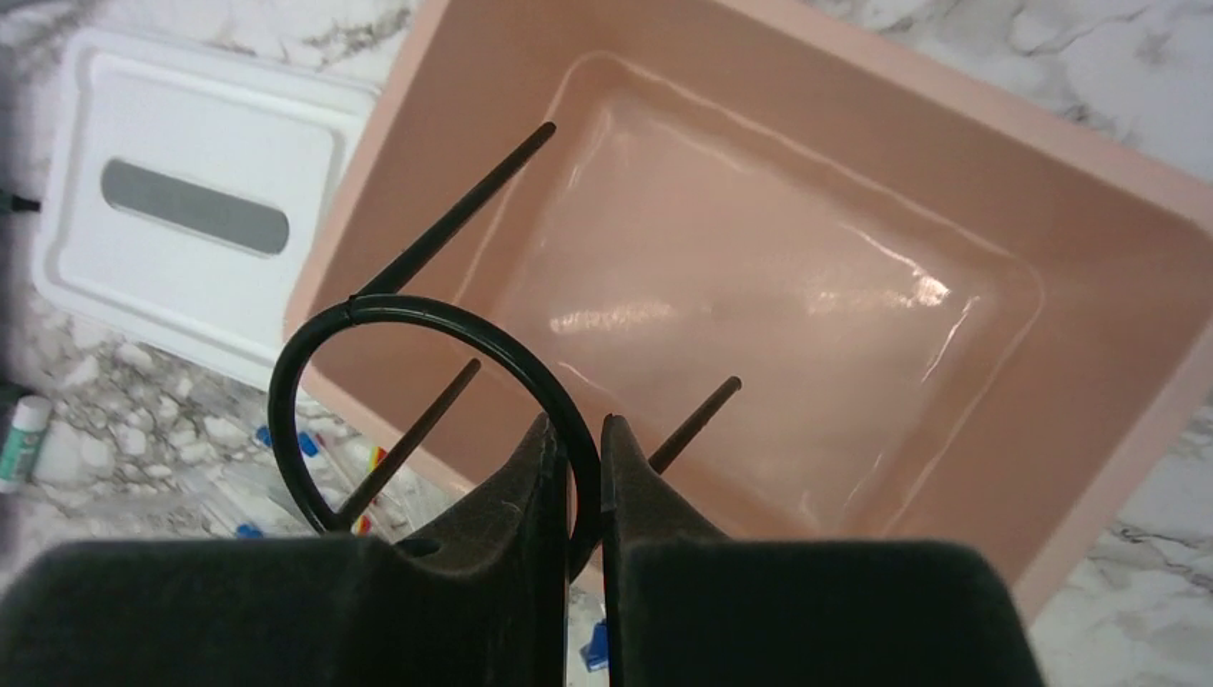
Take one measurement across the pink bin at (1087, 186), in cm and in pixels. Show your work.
True span ≈ 29.0 cm
Opposite edges: (380, 97), (1167, 444)
Span in pixels = √((1167 − 380)² + (444 − 97)²) = 860 px
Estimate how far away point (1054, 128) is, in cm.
18.2
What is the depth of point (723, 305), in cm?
34.9
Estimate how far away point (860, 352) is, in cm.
33.0
